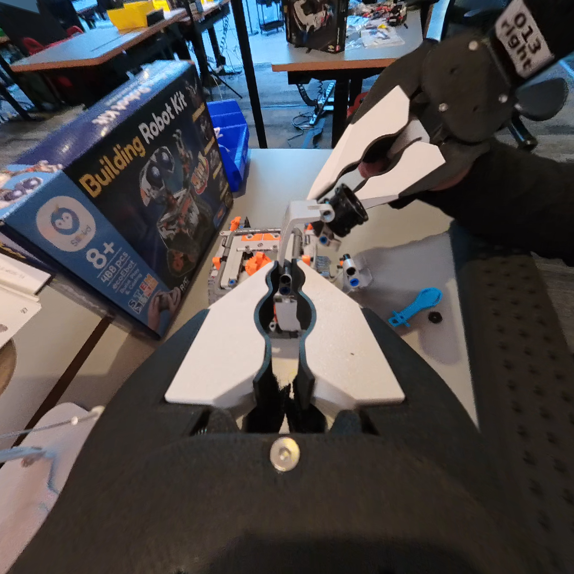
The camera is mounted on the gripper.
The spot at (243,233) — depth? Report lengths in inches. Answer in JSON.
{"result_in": 11.5}
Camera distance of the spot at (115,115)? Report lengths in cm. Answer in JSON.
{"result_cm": 24.4}
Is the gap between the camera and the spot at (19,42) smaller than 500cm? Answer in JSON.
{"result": true}
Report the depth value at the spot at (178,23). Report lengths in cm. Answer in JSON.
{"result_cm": 206.3}
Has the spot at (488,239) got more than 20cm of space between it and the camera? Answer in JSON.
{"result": true}
